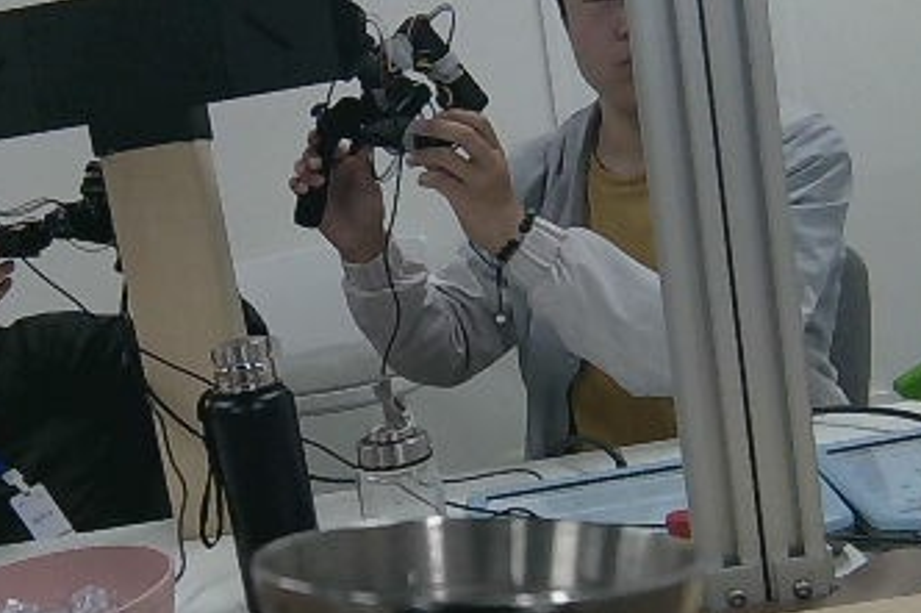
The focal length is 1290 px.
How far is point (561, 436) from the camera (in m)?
1.58
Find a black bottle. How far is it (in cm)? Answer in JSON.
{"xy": [251, 409], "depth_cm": 102.1}
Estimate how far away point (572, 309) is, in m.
1.25
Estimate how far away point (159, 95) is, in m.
1.24
